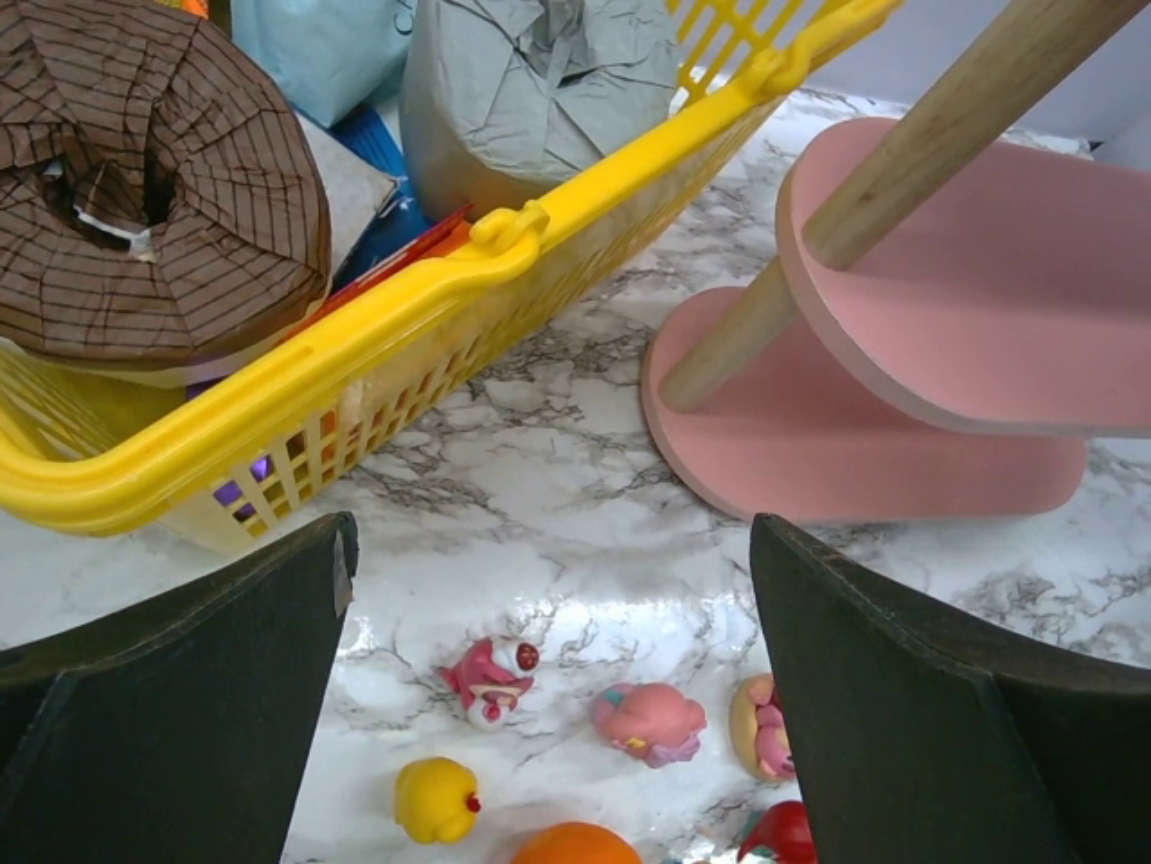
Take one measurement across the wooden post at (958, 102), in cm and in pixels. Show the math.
Physical span ≈ 2.9 cm
Opposite edges: (939, 81), (992, 140)
Span in the image = √((992 - 939)² + (140 - 81)²) = 79 px
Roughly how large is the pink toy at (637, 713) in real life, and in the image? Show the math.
Physical span ≈ 5.8 cm
Opposite edges: (602, 694), (698, 747)
Span in the image = √((698 - 602)² + (747 - 694)²) = 110 px
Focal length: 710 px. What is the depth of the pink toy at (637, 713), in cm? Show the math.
Depth = focal length × physical span / span in the image = 710 × 5.8 / 110 = 37.4 cm
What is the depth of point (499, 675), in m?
0.348
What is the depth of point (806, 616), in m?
0.112
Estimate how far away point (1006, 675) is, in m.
0.064
